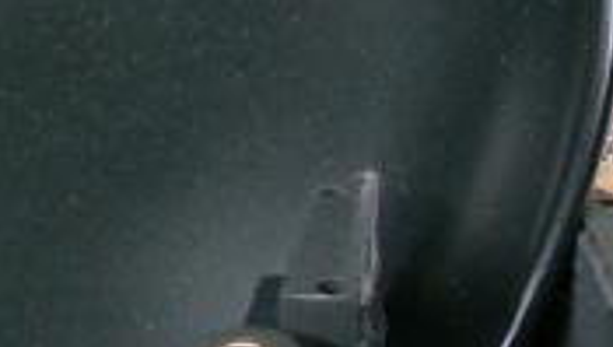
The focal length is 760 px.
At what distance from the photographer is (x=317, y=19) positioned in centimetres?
14.5

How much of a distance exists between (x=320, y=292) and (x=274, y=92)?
0.256 ft

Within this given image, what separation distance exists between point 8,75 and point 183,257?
8.1cm

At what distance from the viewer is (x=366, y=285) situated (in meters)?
0.079

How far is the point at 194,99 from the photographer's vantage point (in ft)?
0.528

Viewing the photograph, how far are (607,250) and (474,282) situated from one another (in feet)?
0.061

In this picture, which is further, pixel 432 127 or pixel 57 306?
pixel 57 306

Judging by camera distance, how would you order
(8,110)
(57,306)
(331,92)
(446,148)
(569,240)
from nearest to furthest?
(569,240) → (446,148) → (331,92) → (57,306) → (8,110)

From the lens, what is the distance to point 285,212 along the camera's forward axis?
0.129m

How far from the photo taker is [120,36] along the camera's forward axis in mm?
180

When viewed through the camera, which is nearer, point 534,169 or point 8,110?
point 534,169

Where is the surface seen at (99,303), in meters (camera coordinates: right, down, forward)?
(-0.039, 0.025, 0.150)

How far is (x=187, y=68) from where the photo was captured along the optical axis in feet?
0.546

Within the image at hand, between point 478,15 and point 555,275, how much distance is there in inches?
1.67

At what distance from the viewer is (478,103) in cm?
10.1

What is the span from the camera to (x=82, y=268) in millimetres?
158

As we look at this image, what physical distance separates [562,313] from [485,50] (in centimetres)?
3.9

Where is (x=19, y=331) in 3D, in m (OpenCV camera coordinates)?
(-0.057, 0.032, 0.158)

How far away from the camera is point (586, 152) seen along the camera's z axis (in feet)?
0.270

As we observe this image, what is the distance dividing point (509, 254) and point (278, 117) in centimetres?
6.5

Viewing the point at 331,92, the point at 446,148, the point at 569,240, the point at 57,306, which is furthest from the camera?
the point at 57,306

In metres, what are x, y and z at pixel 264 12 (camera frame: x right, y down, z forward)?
(-0.008, -0.032, 0.157)

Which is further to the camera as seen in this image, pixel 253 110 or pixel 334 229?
pixel 253 110
